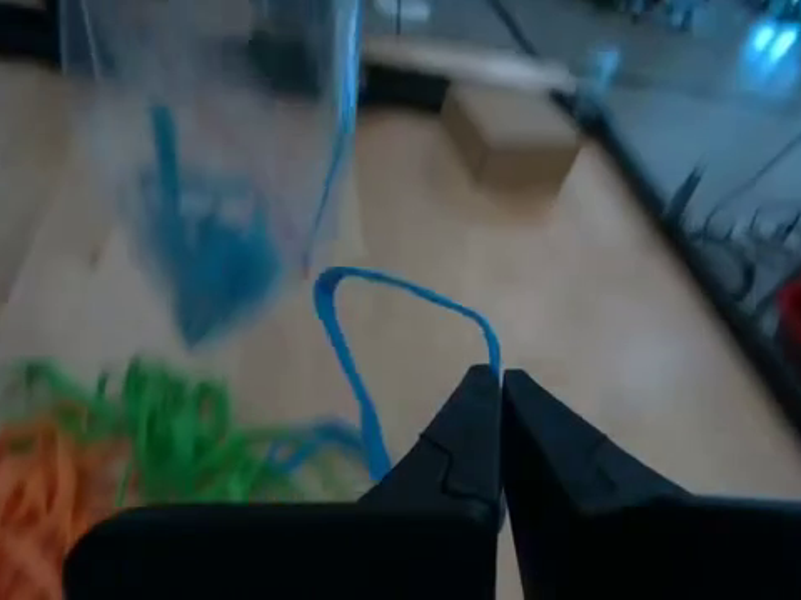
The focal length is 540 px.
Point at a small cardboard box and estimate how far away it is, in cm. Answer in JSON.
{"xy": [514, 139], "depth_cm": 49.5}
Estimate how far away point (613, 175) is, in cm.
60.3
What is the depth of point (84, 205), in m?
0.38
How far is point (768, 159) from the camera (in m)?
2.85
